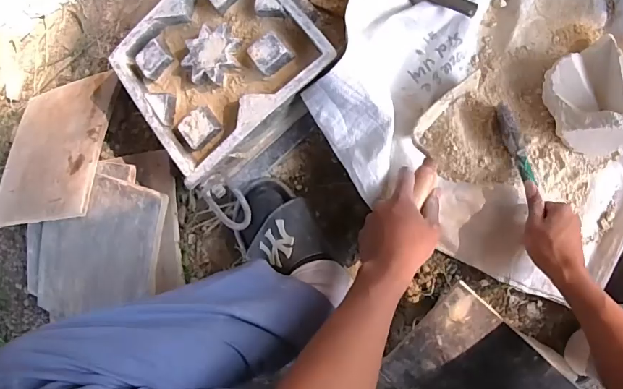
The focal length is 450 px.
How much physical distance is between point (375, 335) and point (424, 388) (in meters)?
0.150

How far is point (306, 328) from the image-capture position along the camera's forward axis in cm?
48.5

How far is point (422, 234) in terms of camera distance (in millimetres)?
491

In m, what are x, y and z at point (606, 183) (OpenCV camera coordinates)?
(0.413, -0.025, 0.533)

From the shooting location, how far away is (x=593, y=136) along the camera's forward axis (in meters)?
0.486

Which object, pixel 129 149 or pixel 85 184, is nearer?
pixel 85 184

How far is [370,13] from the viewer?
537 mm

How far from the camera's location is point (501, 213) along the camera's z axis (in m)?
0.559

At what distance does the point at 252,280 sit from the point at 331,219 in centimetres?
17.2

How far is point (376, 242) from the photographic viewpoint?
0.503m

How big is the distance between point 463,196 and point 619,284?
26.3 centimetres

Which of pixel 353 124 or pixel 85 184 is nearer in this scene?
pixel 353 124

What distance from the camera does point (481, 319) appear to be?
470 mm

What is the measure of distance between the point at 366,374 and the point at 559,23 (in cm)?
56.1

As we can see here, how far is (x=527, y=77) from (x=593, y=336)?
0.372m

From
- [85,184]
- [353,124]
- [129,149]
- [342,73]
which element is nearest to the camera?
[342,73]

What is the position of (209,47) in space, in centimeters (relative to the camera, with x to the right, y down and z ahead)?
(-13.1, -17.9, 52.0)

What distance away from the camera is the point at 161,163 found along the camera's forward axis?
66.3 cm

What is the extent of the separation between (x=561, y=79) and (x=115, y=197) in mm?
645

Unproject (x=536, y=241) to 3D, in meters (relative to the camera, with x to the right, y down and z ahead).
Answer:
(0.257, 0.052, 0.466)

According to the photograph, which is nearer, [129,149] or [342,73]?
[342,73]

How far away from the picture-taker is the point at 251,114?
509 millimetres

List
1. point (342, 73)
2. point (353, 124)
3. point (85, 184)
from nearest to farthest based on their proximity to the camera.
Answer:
point (342, 73) < point (353, 124) < point (85, 184)
